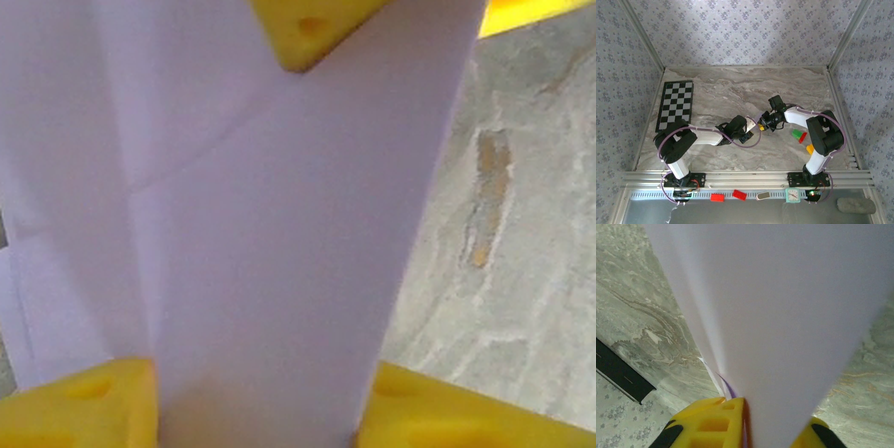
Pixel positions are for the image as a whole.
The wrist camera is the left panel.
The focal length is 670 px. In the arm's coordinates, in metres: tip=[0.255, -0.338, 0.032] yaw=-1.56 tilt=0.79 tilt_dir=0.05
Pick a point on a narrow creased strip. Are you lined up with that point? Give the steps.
Narrow creased strip: pixel (254, 244)
Going straight down, the gripper lands at: (237, 393)
Offset right in the picture: about 0.002 m
Offset up in the picture: about 0.020 m
Picture right, in the arm's axes = (cos(yaw), sin(yaw)) = (cos(-1.56), sin(-1.56)) = (0.011, -1.000)
Picture up, in the arm's axes = (-sin(yaw), cos(yaw)) = (1.000, 0.011)
Move = offset right * picture right + offset up * picture up = 0.002 * (0.011, -1.000) + 0.020 * (1.000, 0.011) = (0.020, -0.002) m
Target = tip + move = (0.255, -0.338) + (0.020, -0.002) = (0.275, -0.340) m
Length of the move = sqrt(0.020^2 + (-0.002)^2) = 0.02010 m
Lined up (within 0.02 m)? 0.02010 >= 0.02, so no
